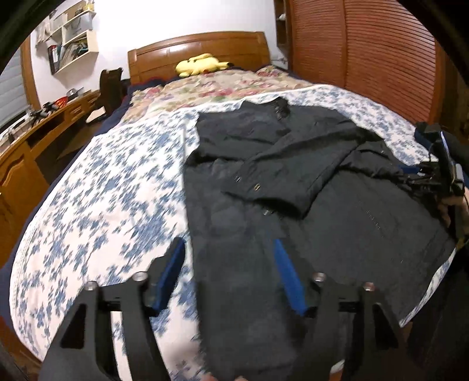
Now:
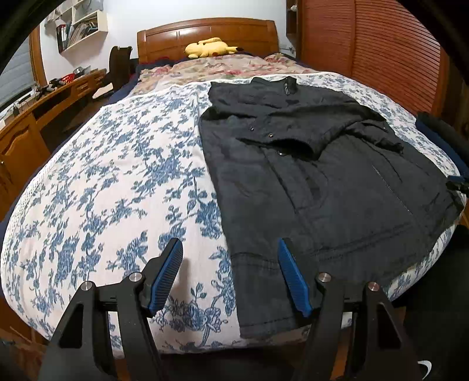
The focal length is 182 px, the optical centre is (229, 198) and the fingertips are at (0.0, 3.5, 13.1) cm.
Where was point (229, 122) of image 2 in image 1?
[214, 169]
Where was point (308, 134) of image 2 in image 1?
[296, 187]
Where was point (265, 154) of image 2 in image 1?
[249, 215]
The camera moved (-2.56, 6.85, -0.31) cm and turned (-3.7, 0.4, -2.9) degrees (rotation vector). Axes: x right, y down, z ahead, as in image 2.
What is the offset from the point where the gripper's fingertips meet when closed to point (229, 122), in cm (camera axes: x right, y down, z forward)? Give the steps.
Match in image 1: (214, 169)
Lens distortion: too large to triangulate
Depth by eye ≈ 32.1 cm
Right of the camera ≈ -0.1 cm
Down from the camera ≈ -14.3 cm
Offset = (right, down, depth) − fingertips = (-0.1, -14.3, 32.1) − (0.0, 3.5, 13.1) = (-0.1, -17.8, 19.0) cm
Between the fingers? no
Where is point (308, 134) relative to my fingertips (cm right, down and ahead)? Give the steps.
Match in image 1: (296, 187)
Lens distortion: too large to triangulate
Depth by eye ≈ 24.6 cm
Right of the camera ≈ 12.0 cm
Down from the camera ≈ -9.7 cm
Offset = (right, down, depth) − fingertips = (12.0, -9.7, 24.6) − (0.0, 3.5, 13.1) = (12.0, -13.2, 11.5) cm
Between the fingers? no
